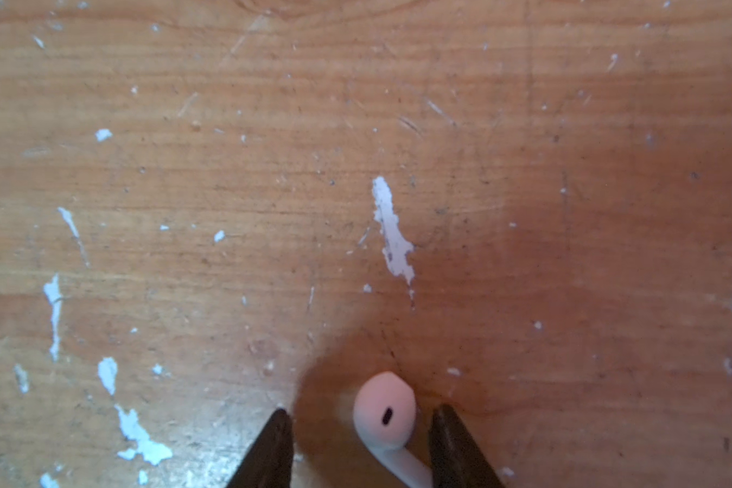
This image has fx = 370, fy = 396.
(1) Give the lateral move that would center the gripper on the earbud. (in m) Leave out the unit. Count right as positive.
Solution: 0.007
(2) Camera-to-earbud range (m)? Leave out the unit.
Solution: 0.095
